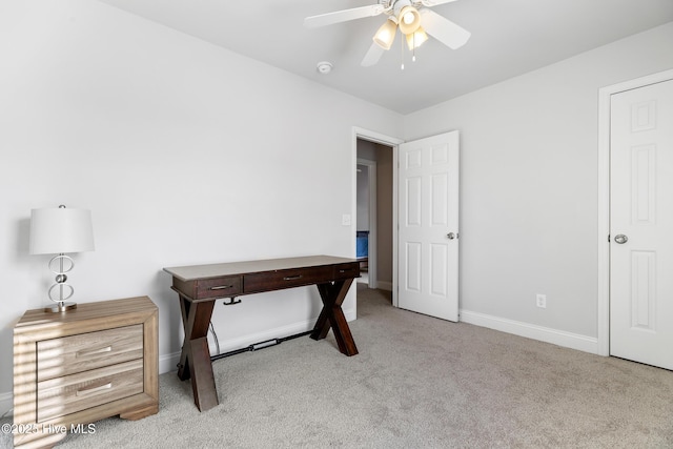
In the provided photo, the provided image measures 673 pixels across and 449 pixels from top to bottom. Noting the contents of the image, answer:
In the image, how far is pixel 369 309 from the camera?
387cm

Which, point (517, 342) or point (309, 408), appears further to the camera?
point (517, 342)

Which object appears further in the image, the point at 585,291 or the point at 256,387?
the point at 585,291

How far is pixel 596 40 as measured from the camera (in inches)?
95.1

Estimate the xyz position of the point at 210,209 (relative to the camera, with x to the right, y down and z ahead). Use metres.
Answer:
(-0.97, -0.11, 2.44)

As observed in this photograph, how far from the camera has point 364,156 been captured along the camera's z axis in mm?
4977

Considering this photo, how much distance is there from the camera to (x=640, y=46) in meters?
2.34

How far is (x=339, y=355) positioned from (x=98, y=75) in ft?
8.35

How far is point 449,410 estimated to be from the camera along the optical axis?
175 cm

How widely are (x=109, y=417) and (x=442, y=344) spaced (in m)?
2.37

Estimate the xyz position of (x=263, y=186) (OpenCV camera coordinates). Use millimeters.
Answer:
(-631, -327, 2736)

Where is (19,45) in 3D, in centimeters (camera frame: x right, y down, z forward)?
(-177, -100, 177)

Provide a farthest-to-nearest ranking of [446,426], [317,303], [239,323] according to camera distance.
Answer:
[317,303]
[239,323]
[446,426]

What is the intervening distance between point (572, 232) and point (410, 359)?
1.74 m

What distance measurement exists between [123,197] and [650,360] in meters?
3.87

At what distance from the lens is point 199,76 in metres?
2.39

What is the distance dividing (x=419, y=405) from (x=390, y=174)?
11.9 feet

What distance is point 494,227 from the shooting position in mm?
3191

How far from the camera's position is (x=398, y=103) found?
3637 mm

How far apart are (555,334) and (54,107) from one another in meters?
4.04

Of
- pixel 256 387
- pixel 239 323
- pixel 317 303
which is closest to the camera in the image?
pixel 256 387

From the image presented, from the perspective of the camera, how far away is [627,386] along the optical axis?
79.7 inches

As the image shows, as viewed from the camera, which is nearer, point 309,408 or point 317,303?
point 309,408
